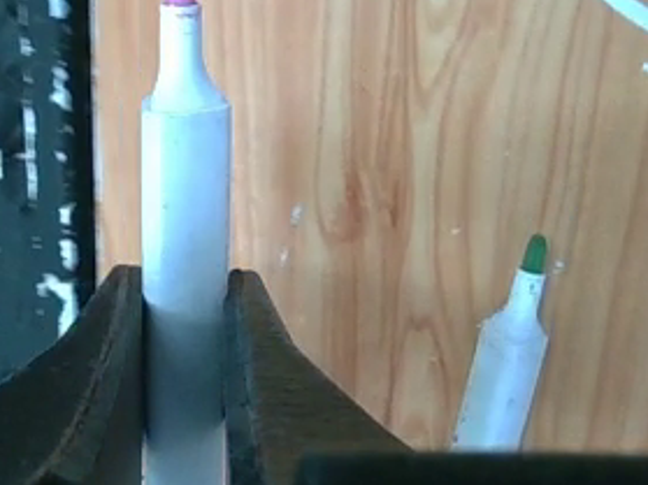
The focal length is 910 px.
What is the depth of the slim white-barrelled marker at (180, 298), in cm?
12.7
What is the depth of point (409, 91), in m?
0.179
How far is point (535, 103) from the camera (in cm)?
17.3
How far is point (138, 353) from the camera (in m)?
0.115
